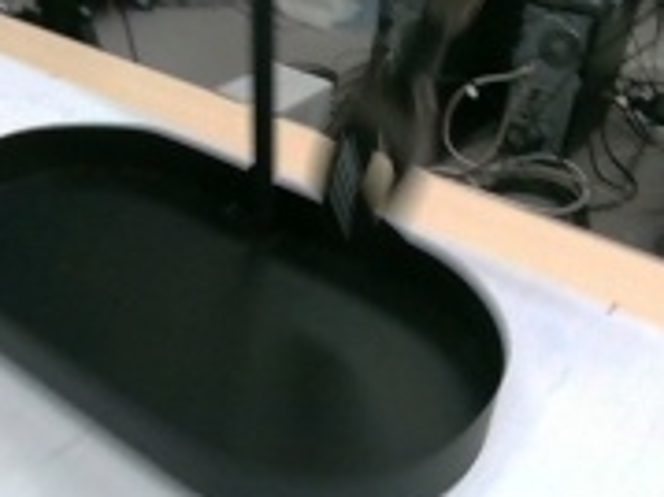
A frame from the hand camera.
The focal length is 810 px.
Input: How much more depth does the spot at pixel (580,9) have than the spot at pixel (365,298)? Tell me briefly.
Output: It's 132.0 cm deeper.
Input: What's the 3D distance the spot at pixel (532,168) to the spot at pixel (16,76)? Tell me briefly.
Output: ~137.9 cm
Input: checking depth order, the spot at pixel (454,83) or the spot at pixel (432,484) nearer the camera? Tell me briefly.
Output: Pretty sure it's the spot at pixel (432,484).
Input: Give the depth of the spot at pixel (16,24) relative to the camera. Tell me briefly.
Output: The depth is 67.2 cm.
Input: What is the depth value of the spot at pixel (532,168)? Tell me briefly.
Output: Its depth is about 177.9 cm.
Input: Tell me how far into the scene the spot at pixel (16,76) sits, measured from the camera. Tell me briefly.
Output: Looks like 55.8 cm.
